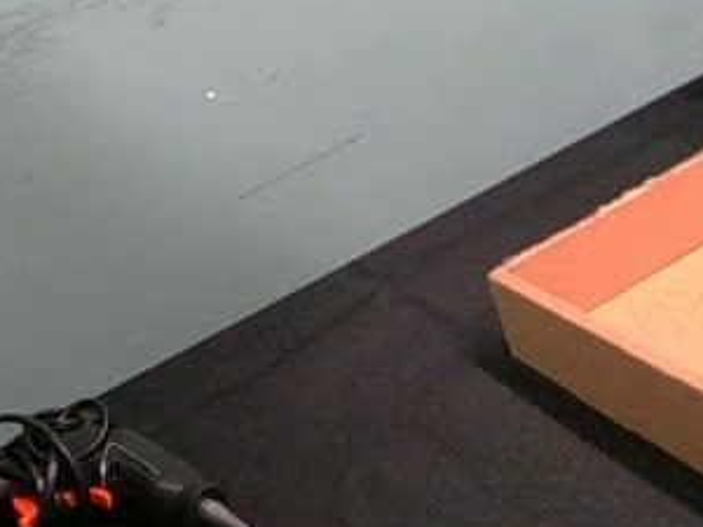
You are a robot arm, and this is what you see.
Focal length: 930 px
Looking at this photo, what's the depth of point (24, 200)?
About 67.4 centimetres.
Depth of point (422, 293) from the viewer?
About 44.7 centimetres.
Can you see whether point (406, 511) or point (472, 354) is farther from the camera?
Point (472, 354).
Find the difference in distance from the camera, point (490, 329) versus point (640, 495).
About 10.0 centimetres.
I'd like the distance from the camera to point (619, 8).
About 86.2 centimetres.
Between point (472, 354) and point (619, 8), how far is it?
About 56.7 centimetres.
